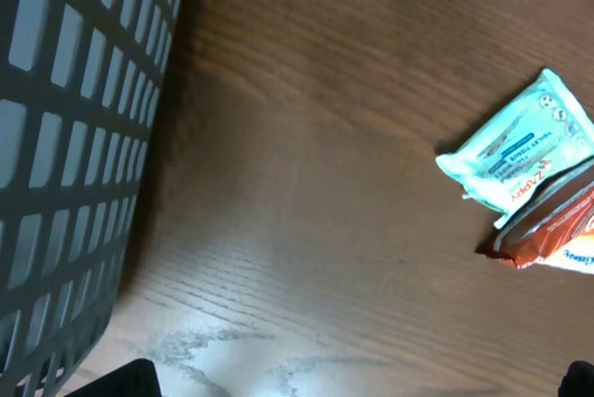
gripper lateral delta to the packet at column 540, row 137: Right 5.8 in.
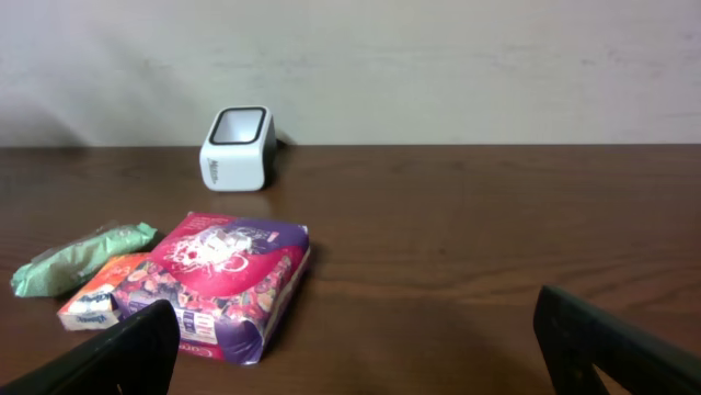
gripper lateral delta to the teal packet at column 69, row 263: Left 10.3 in.
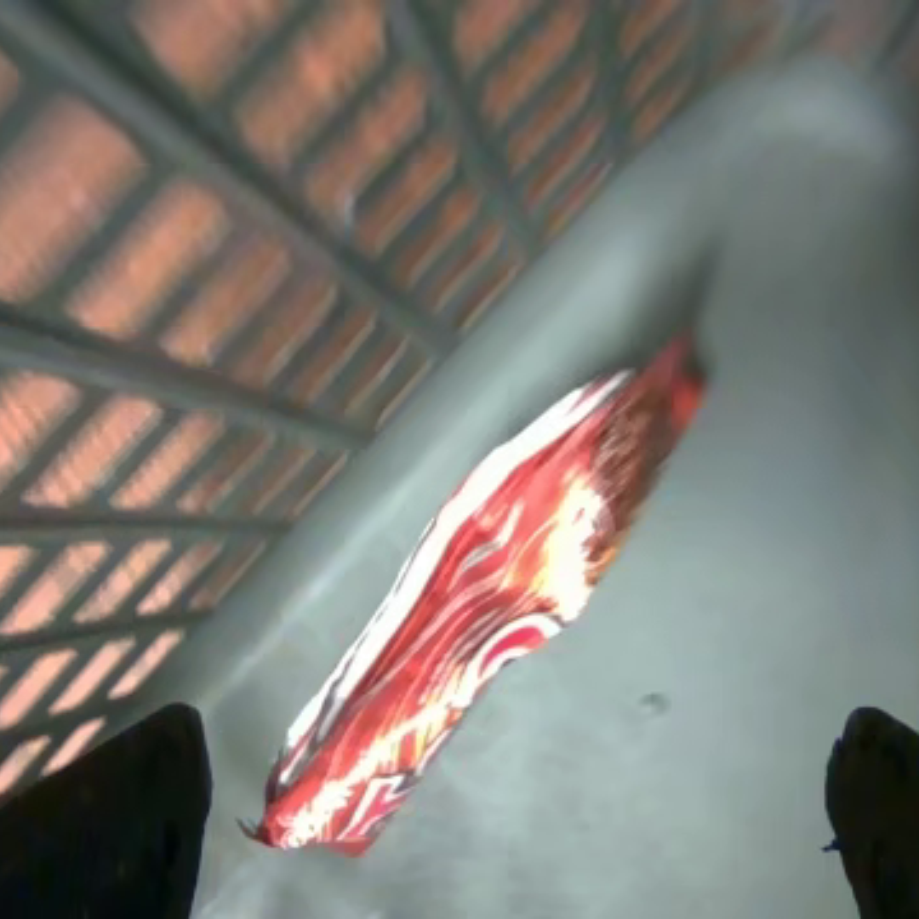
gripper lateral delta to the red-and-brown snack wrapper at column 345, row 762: Left 2.0 in.
